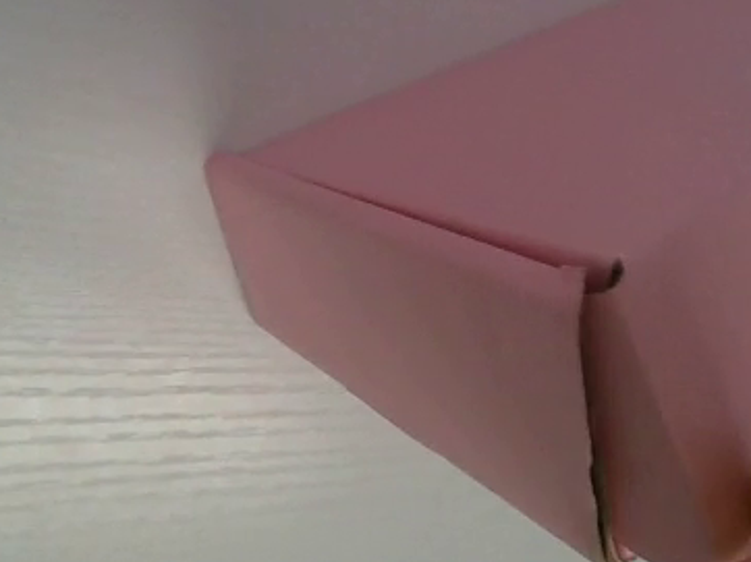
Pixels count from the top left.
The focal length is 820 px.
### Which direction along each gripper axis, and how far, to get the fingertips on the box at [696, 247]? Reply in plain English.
About 3.5 cm right, 2.4 cm up and 0.8 cm forward.

